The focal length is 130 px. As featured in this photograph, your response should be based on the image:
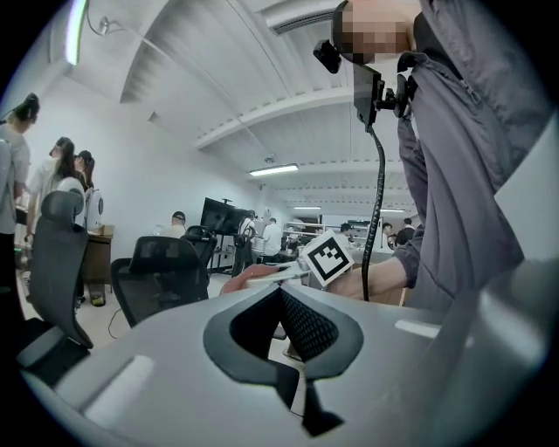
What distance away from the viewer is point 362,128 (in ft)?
5.576

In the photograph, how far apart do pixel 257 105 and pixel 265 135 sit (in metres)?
0.653

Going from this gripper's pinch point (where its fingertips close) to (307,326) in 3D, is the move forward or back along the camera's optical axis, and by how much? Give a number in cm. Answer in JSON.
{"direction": "back", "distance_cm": 4.1}

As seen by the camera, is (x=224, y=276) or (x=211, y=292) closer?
(x=211, y=292)

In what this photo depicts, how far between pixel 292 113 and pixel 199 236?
2.108 m

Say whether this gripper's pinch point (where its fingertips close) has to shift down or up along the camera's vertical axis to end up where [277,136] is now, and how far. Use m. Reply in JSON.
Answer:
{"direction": "up", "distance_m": 1.580}

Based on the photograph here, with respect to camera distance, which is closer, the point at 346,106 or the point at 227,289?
the point at 227,289

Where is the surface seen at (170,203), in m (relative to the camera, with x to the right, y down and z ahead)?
(-1.979, -0.271, 2.008)

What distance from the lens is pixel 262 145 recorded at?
2.436 meters

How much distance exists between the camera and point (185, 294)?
55.4cm

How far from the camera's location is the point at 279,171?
9.121 ft

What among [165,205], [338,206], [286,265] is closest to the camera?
[286,265]

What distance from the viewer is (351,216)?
4358 mm

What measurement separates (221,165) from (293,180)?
2.108m

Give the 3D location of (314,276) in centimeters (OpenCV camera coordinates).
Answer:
(5.5, 9.1, 19.5)

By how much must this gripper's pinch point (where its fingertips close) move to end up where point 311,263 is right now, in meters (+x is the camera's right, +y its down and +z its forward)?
(0.042, 0.016, 0.087)

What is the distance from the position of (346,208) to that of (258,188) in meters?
3.130

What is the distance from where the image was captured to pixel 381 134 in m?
1.639

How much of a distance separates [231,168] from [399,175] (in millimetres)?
4315

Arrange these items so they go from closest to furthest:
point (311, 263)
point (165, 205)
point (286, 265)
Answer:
1. point (311, 263)
2. point (286, 265)
3. point (165, 205)

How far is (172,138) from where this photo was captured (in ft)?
6.212

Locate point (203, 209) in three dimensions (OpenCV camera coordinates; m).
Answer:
(-1.495, -0.191, 2.415)

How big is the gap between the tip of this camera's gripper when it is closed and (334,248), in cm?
12.2

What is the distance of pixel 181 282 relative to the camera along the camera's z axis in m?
0.569

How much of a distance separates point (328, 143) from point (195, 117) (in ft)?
8.188

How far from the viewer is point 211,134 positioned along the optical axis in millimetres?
2102

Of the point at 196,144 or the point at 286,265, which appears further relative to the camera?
the point at 196,144
